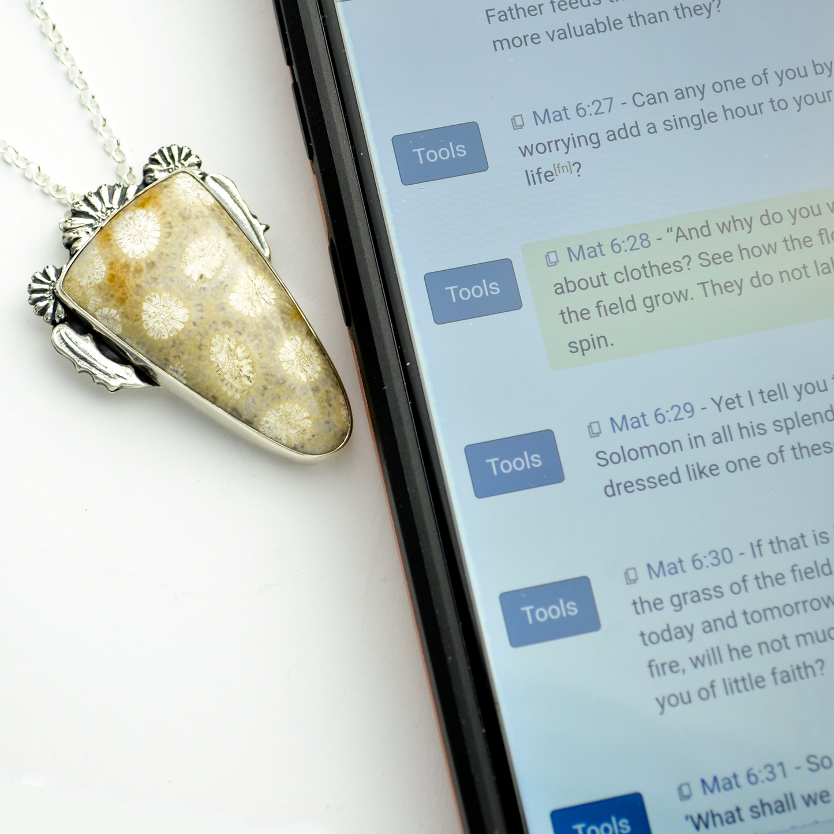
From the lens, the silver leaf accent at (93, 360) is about 5.3 inches away.
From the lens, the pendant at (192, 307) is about 5.2 inches away.
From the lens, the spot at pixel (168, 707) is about 5.2 inches away.
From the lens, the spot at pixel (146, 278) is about 5.2 inches away.
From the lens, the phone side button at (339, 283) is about 5.2 inches away.
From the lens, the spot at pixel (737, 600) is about 4.9 inches away.
